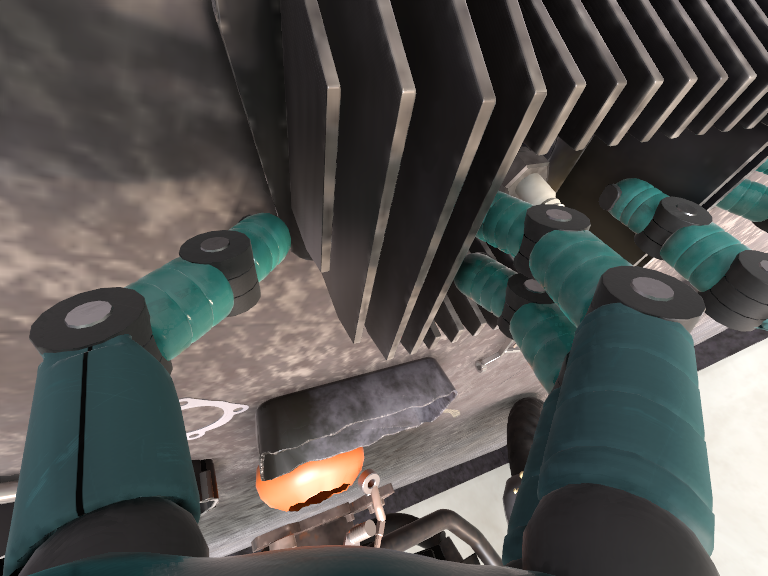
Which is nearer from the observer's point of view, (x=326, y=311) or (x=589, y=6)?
(x=589, y=6)

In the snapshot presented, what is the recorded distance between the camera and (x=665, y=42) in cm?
9.2

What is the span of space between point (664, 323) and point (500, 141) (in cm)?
5.0

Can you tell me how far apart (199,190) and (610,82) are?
0.15 meters

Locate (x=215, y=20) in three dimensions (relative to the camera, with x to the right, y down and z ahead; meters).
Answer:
(-0.051, -0.081, 0.114)

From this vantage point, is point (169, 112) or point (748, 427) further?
point (748, 427)

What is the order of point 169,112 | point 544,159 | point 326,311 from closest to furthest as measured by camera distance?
point 169,112, point 544,159, point 326,311

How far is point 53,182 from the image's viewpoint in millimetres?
133

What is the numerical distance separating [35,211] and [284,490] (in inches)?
15.16

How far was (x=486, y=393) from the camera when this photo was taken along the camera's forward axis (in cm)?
76.6

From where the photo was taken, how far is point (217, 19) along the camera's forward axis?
10.4 cm

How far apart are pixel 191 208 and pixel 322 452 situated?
0.35m

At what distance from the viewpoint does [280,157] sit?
0.473 ft

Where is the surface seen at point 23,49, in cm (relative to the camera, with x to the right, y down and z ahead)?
(-9.8, -6.5, 10.3)

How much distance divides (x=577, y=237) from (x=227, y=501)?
0.77 m

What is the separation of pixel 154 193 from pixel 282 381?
9.00 inches

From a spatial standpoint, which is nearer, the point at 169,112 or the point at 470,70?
the point at 470,70

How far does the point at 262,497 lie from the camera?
44.6 cm

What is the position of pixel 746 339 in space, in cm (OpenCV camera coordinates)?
(156.2, 22.2, 162.7)

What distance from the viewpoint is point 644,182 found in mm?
156

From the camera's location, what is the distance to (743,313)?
0.12 meters

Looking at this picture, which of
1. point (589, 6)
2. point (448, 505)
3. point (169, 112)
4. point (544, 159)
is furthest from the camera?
point (448, 505)

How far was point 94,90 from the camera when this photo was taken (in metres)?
0.12
